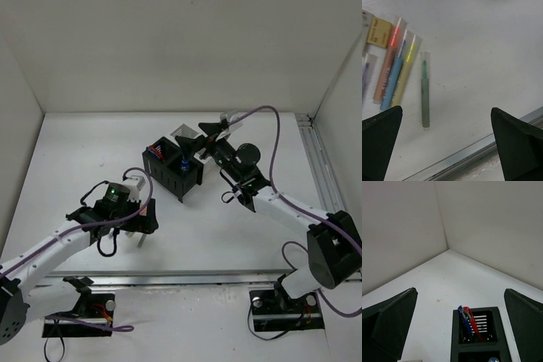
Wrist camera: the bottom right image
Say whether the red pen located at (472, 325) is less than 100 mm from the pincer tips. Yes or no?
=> No.
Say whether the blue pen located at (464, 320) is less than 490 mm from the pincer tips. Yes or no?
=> Yes.
